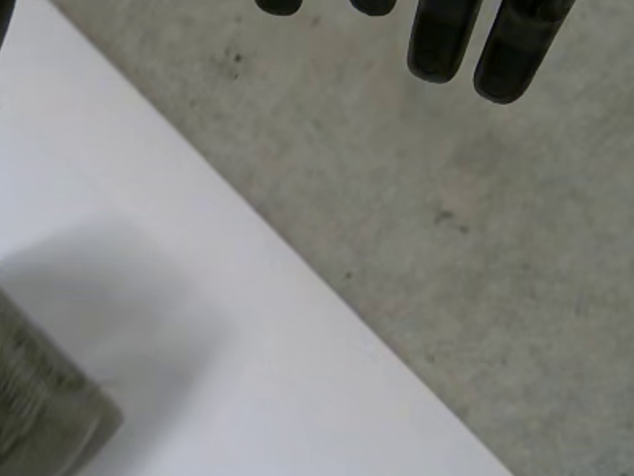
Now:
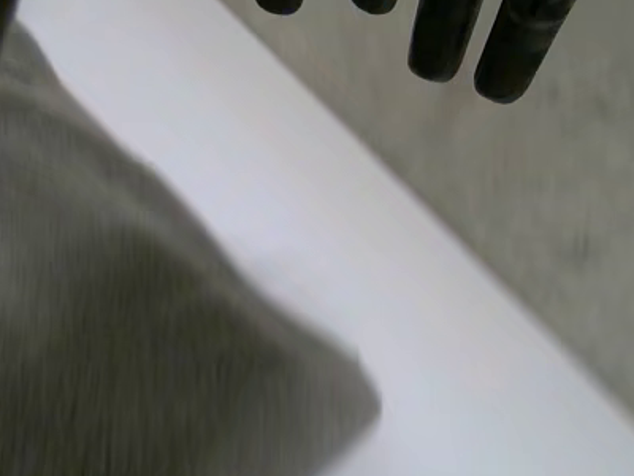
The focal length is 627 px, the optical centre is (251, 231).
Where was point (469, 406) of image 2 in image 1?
[60, 193]
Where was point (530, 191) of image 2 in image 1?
out of view
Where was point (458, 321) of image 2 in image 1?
[78, 122]
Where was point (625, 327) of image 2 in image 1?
[277, 146]
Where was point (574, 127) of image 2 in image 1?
out of view
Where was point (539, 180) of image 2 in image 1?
out of view
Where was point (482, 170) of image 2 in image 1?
out of view
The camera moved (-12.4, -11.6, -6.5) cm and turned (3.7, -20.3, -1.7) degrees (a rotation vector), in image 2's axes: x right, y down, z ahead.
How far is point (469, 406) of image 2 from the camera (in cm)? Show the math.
In image 1: (60, 193)
Lens distortion: small
With the camera's turn undone = (60, 193) rotated by (-3.7, 20.3, 1.7) degrees = (289, 233)
Parallax in x = 289 - 469 = -180 px
Pixels from centre = 289 - 251 = 38 px
Depth = (focal length · move right - pixels from centre · move ahead) / parallax = (627 · (-12.4) - 38 · (-6.5)) / (-180) = (-7774.8 - (-247)) / (-180) = -7527.8 / (-180) = 41.8 cm
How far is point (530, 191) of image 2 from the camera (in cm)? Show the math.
In image 1: out of view, so can't triangulate
Estimated depth ≈ 55.4 cm
